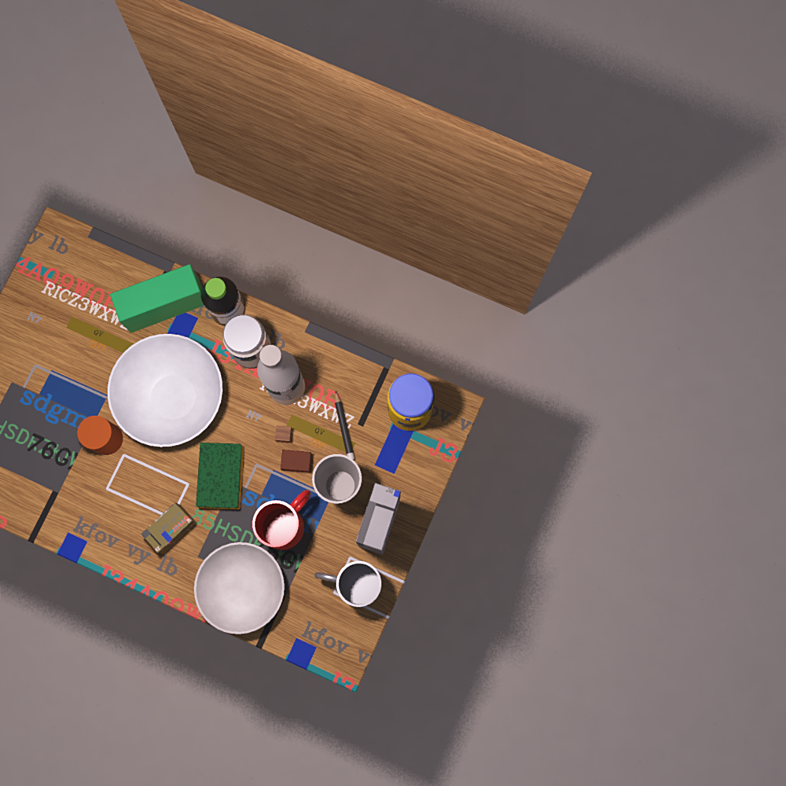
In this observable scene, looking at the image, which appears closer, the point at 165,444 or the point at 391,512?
the point at 391,512

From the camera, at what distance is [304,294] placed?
238.0 centimetres

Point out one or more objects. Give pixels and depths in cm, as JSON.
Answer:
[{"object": "block", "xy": [295, 460], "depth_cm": 167.2}, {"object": "jar", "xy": [410, 402], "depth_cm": 157.9}]

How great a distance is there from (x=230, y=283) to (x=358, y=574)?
0.49m

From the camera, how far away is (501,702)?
2.22m

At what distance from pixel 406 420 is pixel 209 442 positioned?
0.32m

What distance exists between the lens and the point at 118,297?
166.4 centimetres

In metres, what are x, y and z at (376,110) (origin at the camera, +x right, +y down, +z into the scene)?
(-0.026, -0.449, 1.689)

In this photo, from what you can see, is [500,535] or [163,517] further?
[500,535]

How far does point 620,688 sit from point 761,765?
323mm

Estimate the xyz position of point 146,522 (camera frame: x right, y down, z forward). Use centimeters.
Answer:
(-38.9, 20.4, 167.7)

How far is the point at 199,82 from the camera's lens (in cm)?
190.2

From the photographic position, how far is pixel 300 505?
1652mm

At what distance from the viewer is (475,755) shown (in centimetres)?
219.8

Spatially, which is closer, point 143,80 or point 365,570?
point 365,570

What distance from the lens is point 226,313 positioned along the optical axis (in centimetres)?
166.2

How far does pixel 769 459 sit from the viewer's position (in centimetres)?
231.2

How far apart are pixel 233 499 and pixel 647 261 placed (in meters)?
1.20
